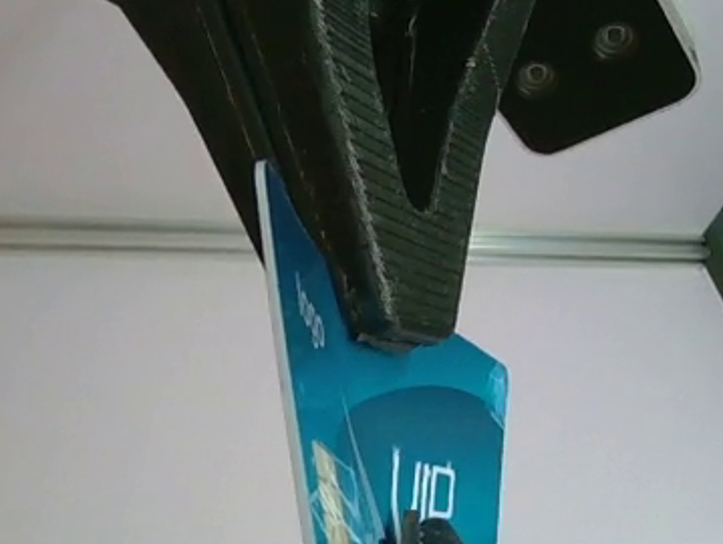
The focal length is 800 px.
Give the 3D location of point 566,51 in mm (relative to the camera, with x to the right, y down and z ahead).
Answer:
(42, -45, 162)

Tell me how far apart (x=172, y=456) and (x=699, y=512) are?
444 millimetres

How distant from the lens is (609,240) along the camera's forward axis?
2.740 feet

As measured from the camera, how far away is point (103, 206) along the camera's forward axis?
758 mm

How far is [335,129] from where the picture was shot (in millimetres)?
82

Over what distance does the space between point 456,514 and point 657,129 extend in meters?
0.697

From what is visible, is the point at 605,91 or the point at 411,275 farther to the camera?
the point at 605,91

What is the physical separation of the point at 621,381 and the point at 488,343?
5.00 inches

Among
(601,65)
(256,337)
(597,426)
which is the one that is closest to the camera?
(601,65)

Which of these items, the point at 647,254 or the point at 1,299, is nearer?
the point at 1,299

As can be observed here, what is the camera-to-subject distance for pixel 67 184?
73.1 cm

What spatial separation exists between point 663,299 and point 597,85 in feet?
2.259

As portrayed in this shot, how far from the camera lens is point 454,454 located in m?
0.105

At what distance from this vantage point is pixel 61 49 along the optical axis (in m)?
0.624

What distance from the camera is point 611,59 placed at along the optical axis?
0.532 feet

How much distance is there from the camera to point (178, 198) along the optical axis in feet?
2.486

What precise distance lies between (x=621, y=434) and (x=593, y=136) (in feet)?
1.864

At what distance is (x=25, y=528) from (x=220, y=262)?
311mm

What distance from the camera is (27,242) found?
2.554 feet

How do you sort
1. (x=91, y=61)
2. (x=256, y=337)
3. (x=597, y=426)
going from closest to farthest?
(x=91, y=61), (x=597, y=426), (x=256, y=337)

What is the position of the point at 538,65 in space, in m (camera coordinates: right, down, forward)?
(0.037, -0.043, 0.166)

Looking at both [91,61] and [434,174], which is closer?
[434,174]

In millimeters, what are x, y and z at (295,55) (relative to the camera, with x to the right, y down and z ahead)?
(-7, -22, 82)
